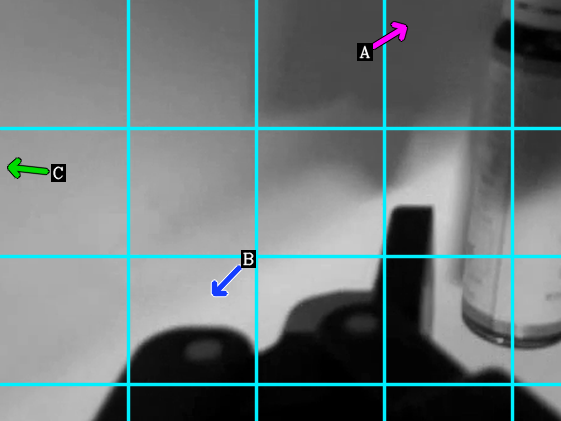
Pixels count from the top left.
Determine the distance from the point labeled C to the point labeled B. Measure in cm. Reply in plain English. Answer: The 3D distance between the point labeled C and the point labeled B comes to 4.5 cm.
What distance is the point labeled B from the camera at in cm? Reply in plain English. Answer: From where the picture was taken, the point labeled B is about 19.8 cm away.
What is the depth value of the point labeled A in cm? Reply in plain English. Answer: The estimated depth of the point labeled A from the camera is 17.6 cm.
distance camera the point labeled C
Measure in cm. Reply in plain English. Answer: The depth of the point labeled C is 18.9 cm.
